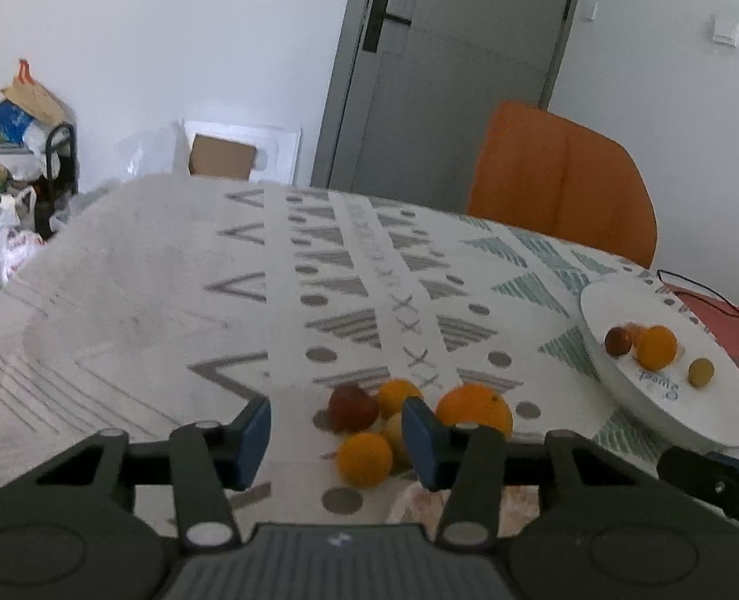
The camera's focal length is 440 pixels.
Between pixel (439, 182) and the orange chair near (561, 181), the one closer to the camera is the orange chair near (561, 181).
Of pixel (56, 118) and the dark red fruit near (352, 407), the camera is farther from pixel (56, 118).
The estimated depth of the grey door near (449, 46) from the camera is 1.45m.
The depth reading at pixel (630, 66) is 1.13m.
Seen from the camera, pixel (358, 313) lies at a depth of 0.29m.
